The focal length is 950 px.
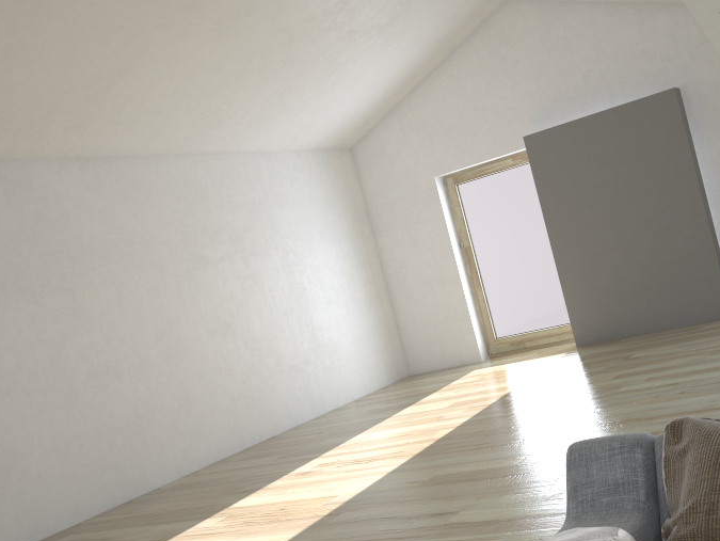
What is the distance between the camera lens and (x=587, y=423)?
5776mm

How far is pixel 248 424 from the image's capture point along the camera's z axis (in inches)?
346

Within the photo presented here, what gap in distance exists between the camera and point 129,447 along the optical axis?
7.65 m

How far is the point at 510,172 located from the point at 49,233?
16.5 ft

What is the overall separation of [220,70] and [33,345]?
265 cm

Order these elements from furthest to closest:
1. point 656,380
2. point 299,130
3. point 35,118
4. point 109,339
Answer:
point 299,130 → point 109,339 → point 35,118 → point 656,380

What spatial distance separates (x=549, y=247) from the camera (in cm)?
1025

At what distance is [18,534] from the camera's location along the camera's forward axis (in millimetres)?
6713

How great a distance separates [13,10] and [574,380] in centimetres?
484

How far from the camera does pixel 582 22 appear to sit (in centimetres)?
952

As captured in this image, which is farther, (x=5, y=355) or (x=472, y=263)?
(x=472, y=263)

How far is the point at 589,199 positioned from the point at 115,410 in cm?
494

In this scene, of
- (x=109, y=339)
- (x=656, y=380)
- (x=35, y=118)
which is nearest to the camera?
(x=656, y=380)

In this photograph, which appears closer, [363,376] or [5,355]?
[5,355]

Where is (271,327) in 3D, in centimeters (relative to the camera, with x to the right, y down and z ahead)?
(-87, 56, 937)

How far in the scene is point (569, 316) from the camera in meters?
9.66

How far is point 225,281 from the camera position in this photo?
8.99 metres

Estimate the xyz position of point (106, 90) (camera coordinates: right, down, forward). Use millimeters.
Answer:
(-1891, -1344, 7259)

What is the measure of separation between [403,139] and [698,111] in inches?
130

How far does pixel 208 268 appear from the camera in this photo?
8.84 m

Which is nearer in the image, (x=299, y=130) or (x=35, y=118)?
(x=35, y=118)

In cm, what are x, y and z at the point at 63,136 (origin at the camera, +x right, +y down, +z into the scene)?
(-228, -103, 750)

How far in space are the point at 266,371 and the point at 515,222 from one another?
3.28m
